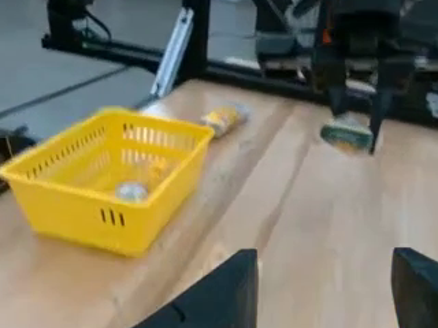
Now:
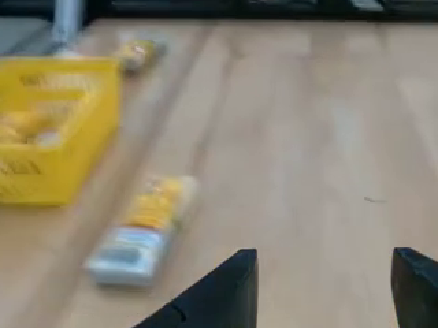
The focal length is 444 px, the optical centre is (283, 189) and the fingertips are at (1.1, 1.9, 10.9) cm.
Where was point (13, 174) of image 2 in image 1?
[99, 220]
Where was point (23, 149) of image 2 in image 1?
[113, 199]
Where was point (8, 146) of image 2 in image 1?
[101, 194]
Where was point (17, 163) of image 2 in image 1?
[105, 211]
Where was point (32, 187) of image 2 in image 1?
[112, 236]
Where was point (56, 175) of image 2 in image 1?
[136, 229]
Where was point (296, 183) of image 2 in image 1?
[355, 285]
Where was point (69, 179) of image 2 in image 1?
[145, 235]
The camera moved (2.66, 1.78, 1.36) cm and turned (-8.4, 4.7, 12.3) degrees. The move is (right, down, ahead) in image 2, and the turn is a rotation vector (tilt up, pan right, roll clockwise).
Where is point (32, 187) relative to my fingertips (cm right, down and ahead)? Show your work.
In image 1: (112, 236)
Lens distortion: small
Corrected for the turn = (112, 236) rotated by (8.4, -4.7, -12.3) degrees = (79, 212)
Disparity in x = 79 - 32 = 47 px
Pixels from centre = 79 - 283 = -204 px
Depth = (focal length * move right - pixels from centre * move ahead) / disparity = (444 * 2.66 - (-204) * 1.36) / 47 = (1181.04 - (-277.44)) / 47 = 1458.48 / 47 = 31.0 cm
Right of the camera: about -17.7 cm
Down from the camera: about -0.1 cm
From the fingertips = (right, down, depth) - fingertips = (-17.7, -0.1, 31.0) - (1.1, 1.9, 10.9) = (-18.8, -2.0, 20.1) cm
Between the fingers? no
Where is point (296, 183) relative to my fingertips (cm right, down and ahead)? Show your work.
In image 1: (355, 285)
Lens distortion: small
Corrected for the turn = (355, 285) rotated by (8.4, -4.7, -12.3) degrees = (329, 205)
Disparity in x = 329 - 296 = 33 px
Pixels from centre = 329 - 283 = 46 px
Depth = (focal length * move right - pixels from centre * move ahead) / disparity = (444 * 2.66 - 46 * 1.36) / 33 = (1181.04 - 62.56) / 33 = 1118.48 / 33 = 33.9 cm
Right of the camera = (x - centre x) * depth / focal length = (296 - 283) * 33.9 / 444 = 1.0 cm
Down from the camera = (y - centre y) * depth / focal length = (183 - 189) * 33.9 / 444 = -0.5 cm
From the fingertips = (right, down, depth) - fingertips = (1.0, -0.5, 33.9) - (1.1, 1.9, 10.9) = (-0.1, -2.4, 23.0) cm
Between the fingers? no
